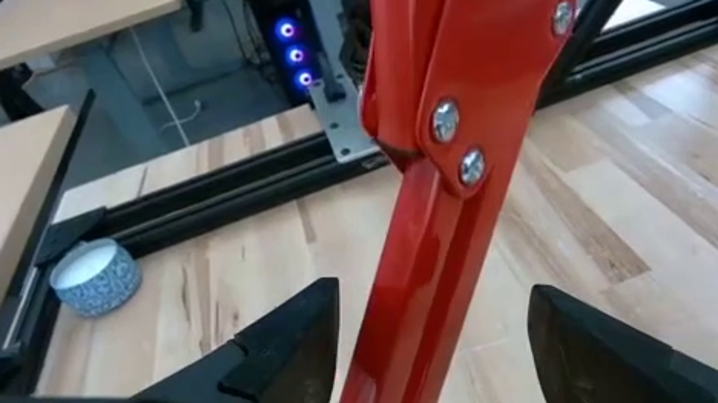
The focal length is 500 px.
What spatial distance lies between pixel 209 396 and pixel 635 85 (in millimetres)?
544

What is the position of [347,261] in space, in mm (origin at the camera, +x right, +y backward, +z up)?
(-9, -412, -50)

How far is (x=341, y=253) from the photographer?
16.56 inches

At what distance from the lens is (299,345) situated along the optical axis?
0.076 metres

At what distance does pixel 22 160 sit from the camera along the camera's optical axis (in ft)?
2.378

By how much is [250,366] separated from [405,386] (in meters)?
0.043

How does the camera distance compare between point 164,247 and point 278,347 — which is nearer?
point 278,347

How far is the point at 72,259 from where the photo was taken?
1.473 ft

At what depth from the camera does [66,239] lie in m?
0.503

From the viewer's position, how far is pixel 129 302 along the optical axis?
44.5cm

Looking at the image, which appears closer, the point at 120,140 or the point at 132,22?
the point at 132,22

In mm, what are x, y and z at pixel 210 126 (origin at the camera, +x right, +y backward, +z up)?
(-654, -2267, 332)

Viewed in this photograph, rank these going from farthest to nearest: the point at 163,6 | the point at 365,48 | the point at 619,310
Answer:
the point at 163,6
the point at 365,48
the point at 619,310

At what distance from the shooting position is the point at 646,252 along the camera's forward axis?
336 millimetres

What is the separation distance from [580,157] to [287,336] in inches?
16.30

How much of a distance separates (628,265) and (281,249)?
0.281 meters

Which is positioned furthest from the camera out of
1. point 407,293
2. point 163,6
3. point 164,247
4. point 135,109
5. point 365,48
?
point 135,109

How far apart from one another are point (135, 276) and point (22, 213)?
26.2 centimetres

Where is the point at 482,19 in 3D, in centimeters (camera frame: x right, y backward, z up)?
(2.1, -8.5, 3.1)

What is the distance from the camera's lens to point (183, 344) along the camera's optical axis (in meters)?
0.390

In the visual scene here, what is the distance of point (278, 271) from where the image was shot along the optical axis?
42.5cm

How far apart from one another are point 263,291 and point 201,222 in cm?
12.0
